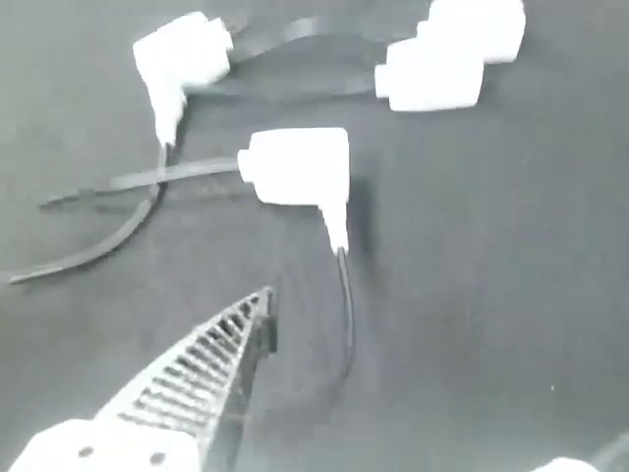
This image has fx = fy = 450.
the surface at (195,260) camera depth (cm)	22.7
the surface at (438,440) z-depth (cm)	17.6
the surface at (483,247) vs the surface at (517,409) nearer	surface at (517,409)
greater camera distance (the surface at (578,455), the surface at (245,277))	surface at (245,277)
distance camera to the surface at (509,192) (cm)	21.2
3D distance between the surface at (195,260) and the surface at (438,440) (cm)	13.7
